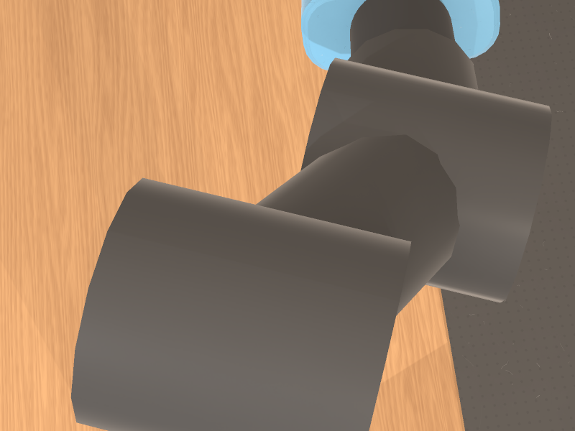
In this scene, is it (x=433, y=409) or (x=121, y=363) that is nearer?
(x=121, y=363)

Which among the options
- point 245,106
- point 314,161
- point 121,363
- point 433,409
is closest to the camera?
point 121,363

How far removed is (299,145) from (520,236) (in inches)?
16.37

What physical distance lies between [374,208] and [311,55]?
0.675ft

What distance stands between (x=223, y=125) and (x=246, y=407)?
52.4cm

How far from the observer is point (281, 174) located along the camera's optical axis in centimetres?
84.2

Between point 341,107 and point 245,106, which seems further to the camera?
point 245,106

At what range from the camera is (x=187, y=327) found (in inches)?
13.62

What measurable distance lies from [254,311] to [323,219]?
0.059 meters

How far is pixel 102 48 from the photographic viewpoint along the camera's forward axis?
2.886 ft

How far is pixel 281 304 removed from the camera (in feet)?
1.138

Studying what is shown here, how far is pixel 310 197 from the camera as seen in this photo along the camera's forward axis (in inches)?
15.93

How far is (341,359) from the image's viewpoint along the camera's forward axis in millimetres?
342

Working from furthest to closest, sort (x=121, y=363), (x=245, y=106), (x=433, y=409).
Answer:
(x=245, y=106), (x=433, y=409), (x=121, y=363)

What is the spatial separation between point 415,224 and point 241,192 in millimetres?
425

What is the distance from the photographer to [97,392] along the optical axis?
35.6 centimetres

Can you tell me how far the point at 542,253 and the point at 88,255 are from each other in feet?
3.709

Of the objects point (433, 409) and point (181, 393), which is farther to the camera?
point (433, 409)

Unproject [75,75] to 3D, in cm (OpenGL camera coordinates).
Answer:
(-15.8, 10.4, -87.1)

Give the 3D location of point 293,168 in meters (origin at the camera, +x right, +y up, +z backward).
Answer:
(0.004, 0.034, -0.844)

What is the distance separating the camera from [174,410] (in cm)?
35.4

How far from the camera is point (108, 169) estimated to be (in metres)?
0.842

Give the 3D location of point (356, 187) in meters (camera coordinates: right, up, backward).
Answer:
(0.024, 0.010, -0.414)
